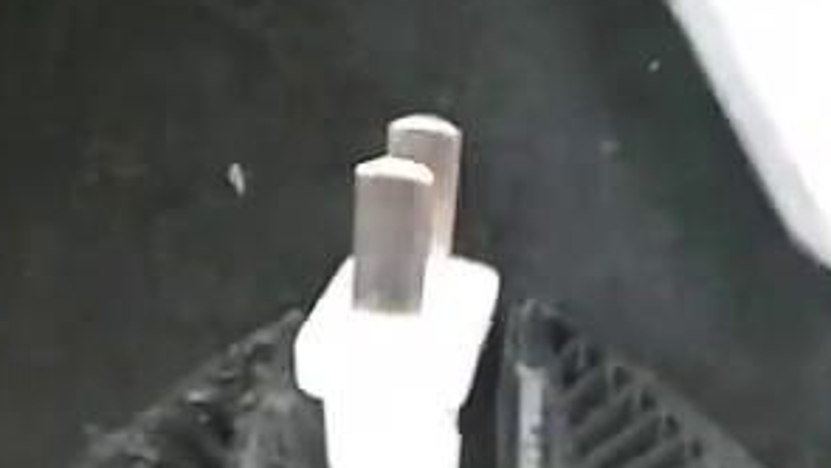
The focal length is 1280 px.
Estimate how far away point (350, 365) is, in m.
0.108
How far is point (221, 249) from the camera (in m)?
0.120
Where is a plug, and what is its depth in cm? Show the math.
Position in the image: (392, 334)
Endpoints: (298, 380), (459, 408)
Apparent span = sqrt((459 - 298)**2 + (408 - 380)**2) = 163 px
Actual span ~ 1.4 cm
Depth = focal length * actual span / apparent span = 1280 * 1.4 / 163 = 11.0 cm
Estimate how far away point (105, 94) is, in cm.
11.7
